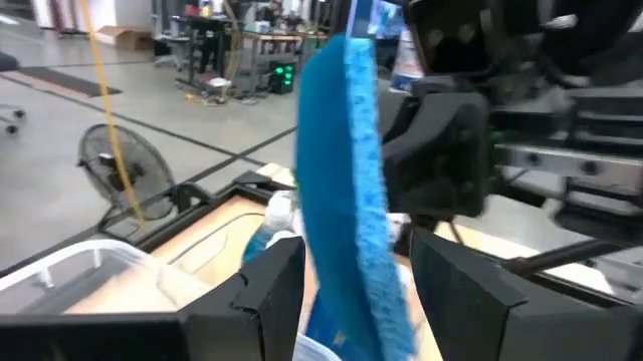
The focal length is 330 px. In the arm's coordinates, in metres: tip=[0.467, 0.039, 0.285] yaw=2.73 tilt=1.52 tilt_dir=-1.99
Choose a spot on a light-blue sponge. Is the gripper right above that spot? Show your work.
Light-blue sponge: pixel (343, 194)
Going straight down, the gripper lands at: (354, 240)
Offset right in the picture ≈ -0.006 m
Offset up in the picture ≈ 0.002 m
Picture right, in the arm's axes = (cos(yaw), sin(yaw)) = (cos(2.73), sin(2.73)) = (-0.916, 0.400)
Picture up, in the arm's axes = (-sin(yaw), cos(yaw)) = (-0.400, -0.916)
Move = offset right × picture right + offset up × picture up = -0.006 × (-0.916, 0.400) + 0.002 × (-0.400, -0.916) = (0.005, -0.004) m
Goal = tip + move = (0.467, 0.039) + (0.005, -0.004) = (0.472, 0.035) m
Length of the move = √(0.005² + (-0.004)²) = 0.006 m
Lined up (within 0.02 m)? 0.006 < 0.02, so yes
